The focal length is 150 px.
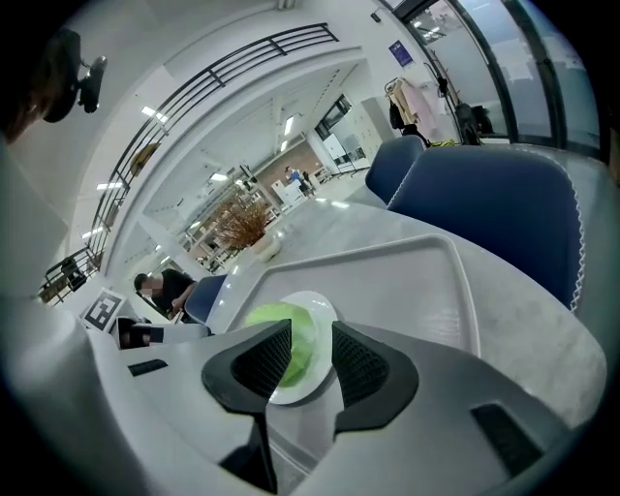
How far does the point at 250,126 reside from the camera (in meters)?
2.743

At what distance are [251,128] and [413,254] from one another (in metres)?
4.325

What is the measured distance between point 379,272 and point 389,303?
6.2 centimetres

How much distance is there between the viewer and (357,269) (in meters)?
0.276

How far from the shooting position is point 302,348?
0.174 metres

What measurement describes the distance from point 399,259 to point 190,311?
2.937 ft

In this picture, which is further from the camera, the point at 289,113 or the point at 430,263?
the point at 289,113

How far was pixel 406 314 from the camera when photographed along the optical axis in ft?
0.543

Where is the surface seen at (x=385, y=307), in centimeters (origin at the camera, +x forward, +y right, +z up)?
(19.2, 10.4, -8.1)

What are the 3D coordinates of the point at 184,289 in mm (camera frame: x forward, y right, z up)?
(1207, -1299, -388)

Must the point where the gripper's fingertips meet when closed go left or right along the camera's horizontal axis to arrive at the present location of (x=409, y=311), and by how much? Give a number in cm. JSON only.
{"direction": "right", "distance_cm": 13.4}

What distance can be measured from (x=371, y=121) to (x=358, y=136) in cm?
71.5

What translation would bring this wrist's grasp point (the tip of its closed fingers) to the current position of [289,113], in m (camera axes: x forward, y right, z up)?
(3.019, -0.614, 3.770)

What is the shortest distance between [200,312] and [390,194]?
103.5 centimetres

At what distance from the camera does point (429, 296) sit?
0.524ft

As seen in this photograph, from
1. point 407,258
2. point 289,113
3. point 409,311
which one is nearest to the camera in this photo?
point 409,311

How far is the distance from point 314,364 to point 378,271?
0.580ft

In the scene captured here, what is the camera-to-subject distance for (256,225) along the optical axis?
465 millimetres

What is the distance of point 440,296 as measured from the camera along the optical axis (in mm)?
150

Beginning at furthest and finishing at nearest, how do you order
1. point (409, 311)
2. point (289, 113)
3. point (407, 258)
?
point (289, 113) → point (407, 258) → point (409, 311)

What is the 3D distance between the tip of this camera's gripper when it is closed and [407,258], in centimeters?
20.5

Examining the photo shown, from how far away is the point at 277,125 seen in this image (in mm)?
3448

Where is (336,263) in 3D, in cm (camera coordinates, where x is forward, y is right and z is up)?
(32.5, 5.4, -2.7)

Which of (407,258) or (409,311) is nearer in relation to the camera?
(409,311)

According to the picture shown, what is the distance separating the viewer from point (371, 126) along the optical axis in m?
2.587
